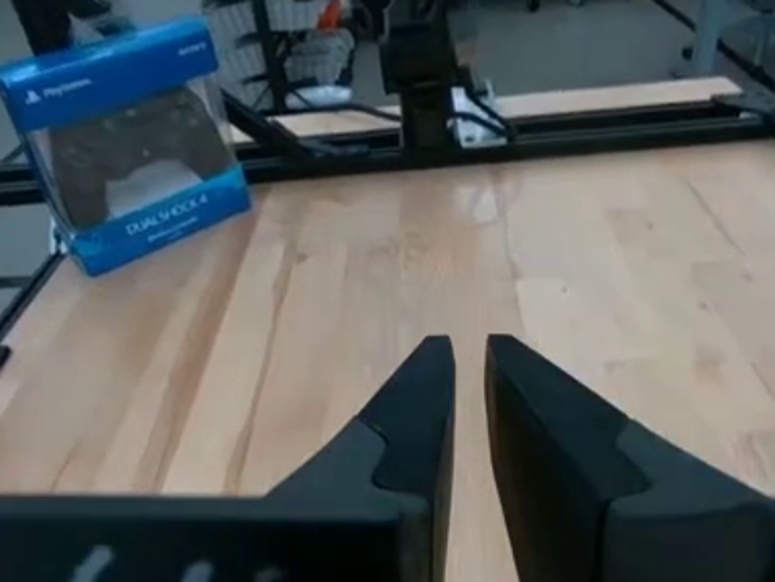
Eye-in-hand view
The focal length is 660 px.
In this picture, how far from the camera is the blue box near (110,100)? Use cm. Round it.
~54 cm
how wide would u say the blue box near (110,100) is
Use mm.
~170 mm
